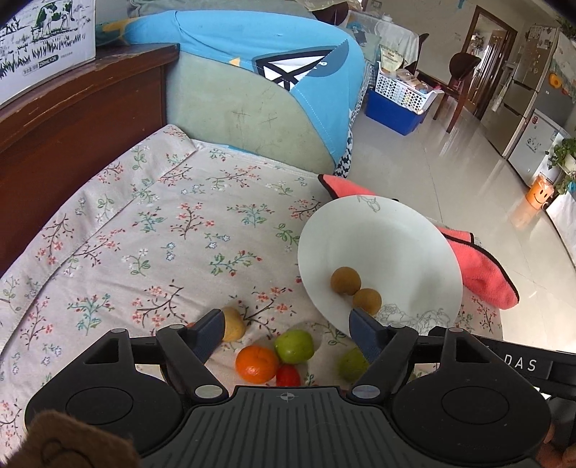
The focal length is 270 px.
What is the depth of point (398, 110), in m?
1.45
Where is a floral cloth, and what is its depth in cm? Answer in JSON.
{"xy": [162, 234], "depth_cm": 28.1}
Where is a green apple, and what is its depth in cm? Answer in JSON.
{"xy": [295, 345], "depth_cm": 20.3}
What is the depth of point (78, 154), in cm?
24.0
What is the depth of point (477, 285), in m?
0.30
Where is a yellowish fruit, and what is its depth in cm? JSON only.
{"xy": [234, 324], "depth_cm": 20.7}
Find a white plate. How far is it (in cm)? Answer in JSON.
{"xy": [388, 244], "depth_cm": 31.7}
